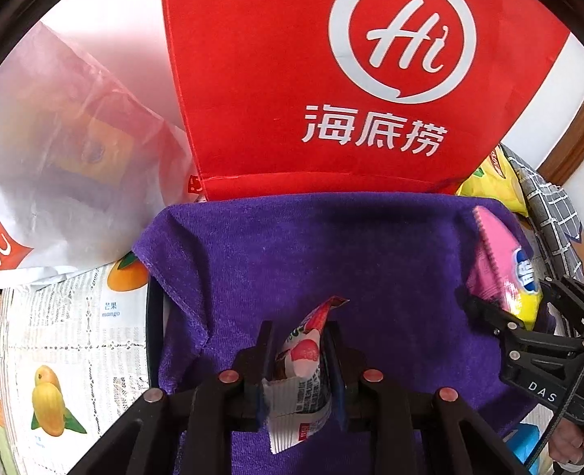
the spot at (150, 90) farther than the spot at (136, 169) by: 3.8 cm
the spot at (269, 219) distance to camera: 17.1 cm
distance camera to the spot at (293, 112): 12.3 cm
